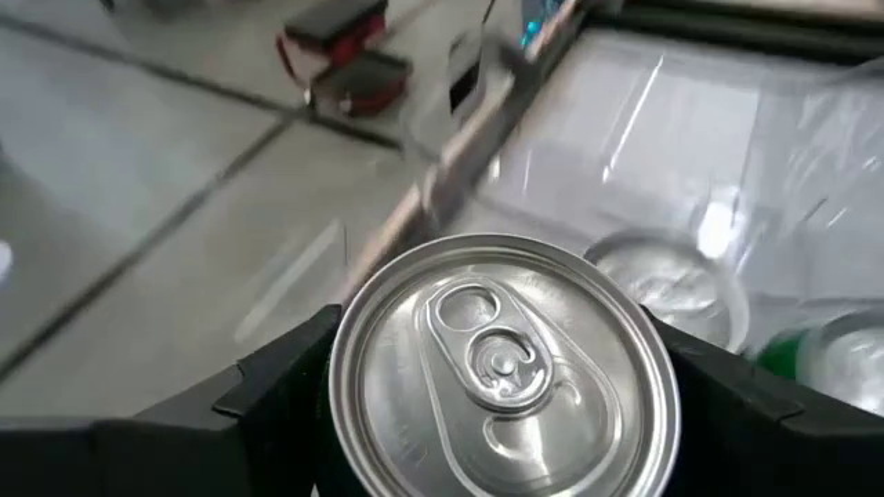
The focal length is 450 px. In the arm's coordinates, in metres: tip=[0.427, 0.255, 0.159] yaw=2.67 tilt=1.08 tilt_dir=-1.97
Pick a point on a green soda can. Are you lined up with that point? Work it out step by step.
Green soda can: pixel (504, 365)
Going straight down, the gripper lands at: (486, 330)
Gap right in the picture ≈ 0.004 m
Gap up in the picture ≈ -0.021 m
Picture right, in the arm's axes = (cos(yaw), sin(yaw)) = (cos(2.67), sin(2.67)) = (-0.891, 0.454)
Picture up, in the arm's axes = (-sin(yaw), cos(yaw)) = (-0.454, -0.891)
Move = gap right · picture right + gap up · picture up = 0.004 · (-0.891, 0.454) + (-0.021) · (-0.454, -0.891) = (0.006, 0.021) m
New position = tip + move = (0.427, 0.255) + (0.006, 0.021) = (0.433, 0.276) m
Distance to move = √(0.006² + 0.021²) = 0.022 m
Lined up (within 0.02 m)? 0.022 ≥ 0.02, so no
